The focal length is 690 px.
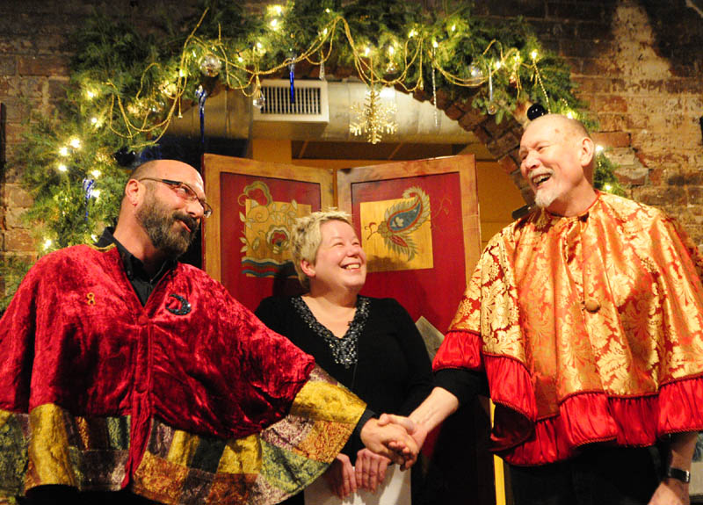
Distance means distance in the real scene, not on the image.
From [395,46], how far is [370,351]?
1625 mm

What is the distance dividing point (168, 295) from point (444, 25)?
2.15 metres

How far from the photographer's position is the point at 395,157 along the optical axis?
739cm

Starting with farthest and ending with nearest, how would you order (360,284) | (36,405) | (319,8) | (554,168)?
(319,8)
(360,284)
(554,168)
(36,405)

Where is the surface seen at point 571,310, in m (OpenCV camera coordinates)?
(0.64, 0.17, 1.99)

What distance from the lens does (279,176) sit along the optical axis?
3475mm

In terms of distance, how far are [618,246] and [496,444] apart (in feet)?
2.25

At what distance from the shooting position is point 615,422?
182cm

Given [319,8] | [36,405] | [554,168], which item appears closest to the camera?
[36,405]

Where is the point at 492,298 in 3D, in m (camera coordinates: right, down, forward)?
(0.44, 0.14, 2.13)

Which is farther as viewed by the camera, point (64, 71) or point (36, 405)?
point (64, 71)

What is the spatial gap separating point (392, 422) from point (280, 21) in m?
2.04

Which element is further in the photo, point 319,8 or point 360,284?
point 319,8

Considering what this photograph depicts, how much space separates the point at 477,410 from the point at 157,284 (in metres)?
1.61

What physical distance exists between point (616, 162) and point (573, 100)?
44 centimetres

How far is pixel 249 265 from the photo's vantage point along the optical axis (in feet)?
10.8

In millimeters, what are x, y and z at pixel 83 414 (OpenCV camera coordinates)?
(-732, 443, 1867)

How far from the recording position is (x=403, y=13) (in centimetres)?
347

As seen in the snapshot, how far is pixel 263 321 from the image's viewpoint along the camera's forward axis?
108 inches

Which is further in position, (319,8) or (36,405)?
(319,8)

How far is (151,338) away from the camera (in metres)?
2.03

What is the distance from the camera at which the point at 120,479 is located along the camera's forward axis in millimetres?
1903

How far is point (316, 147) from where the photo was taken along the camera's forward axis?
699cm
